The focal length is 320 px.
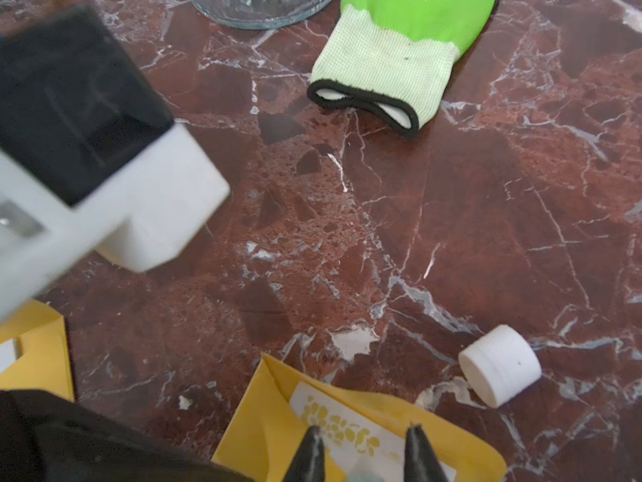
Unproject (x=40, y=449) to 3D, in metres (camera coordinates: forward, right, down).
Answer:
(0.074, -0.058, 0.041)

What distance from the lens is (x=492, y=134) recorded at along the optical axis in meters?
0.188

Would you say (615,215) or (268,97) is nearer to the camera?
(615,215)

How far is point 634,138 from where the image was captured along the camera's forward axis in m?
0.174

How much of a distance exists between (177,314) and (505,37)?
0.266 meters

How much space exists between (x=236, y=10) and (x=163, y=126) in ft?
0.677

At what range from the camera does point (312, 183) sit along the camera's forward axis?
189 millimetres

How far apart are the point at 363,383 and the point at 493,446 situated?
0.195 feet

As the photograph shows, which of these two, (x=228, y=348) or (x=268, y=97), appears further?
(x=268, y=97)

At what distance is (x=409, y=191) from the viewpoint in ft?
0.587

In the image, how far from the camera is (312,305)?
159 millimetres

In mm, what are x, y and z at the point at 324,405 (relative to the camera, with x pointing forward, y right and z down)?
(138, 2, 66)

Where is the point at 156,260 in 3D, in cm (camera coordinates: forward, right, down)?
(8.2, -3.8, 0.5)

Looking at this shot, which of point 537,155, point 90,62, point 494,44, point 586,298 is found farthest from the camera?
point 494,44

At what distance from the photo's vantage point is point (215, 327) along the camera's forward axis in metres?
0.161

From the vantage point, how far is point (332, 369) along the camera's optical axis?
0.146 meters

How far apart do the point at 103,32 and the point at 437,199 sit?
0.490 ft

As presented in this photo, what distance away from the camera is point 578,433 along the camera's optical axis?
0.121 m

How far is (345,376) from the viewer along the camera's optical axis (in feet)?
0.472

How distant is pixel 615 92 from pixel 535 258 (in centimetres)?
13.1

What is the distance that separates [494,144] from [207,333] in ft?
0.607

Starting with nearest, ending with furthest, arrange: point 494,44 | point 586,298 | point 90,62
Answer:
point 90,62
point 586,298
point 494,44

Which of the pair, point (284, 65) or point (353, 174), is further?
point (284, 65)
